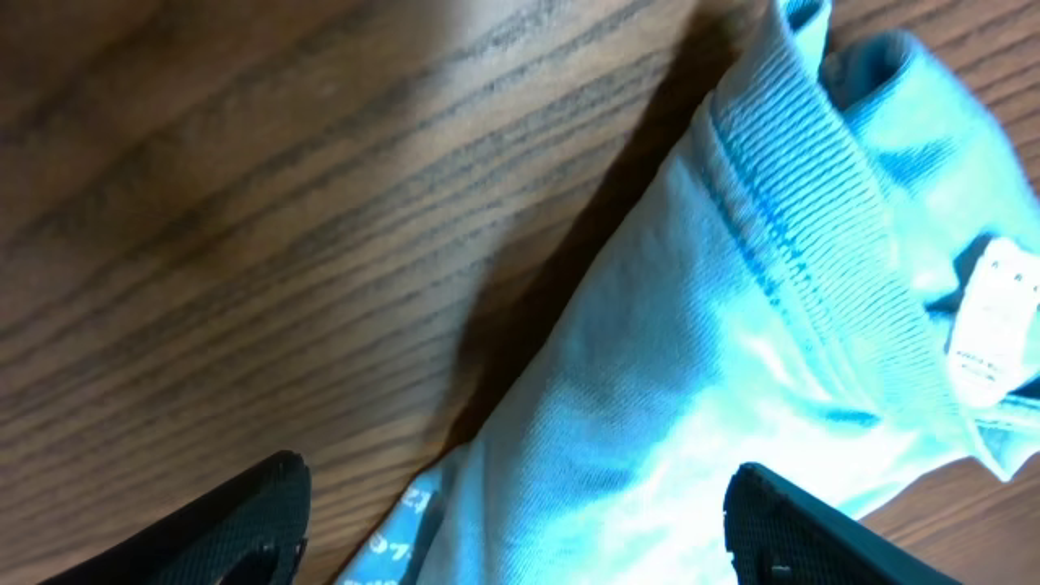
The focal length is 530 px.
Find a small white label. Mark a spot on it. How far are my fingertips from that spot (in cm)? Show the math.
Where the fingertips would meet: at (516, 480), depth ≈ 9.5 cm
Small white label: at (1001, 291), depth ≈ 11.5 cm
Forward = object depth - fingertip depth = 11.5 - 9.5 = 2.0 cm
Right of the fingertips ≈ 10.7 cm
Down from the fingertips ≈ -3.4 cm
Straight-line distance = √(forward² + right² + down²) = √(2.0² + 10.7² + (-3.4)²) = 11.4 cm
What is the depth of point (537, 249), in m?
0.130
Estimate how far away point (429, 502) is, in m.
0.161
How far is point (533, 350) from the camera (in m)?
0.146
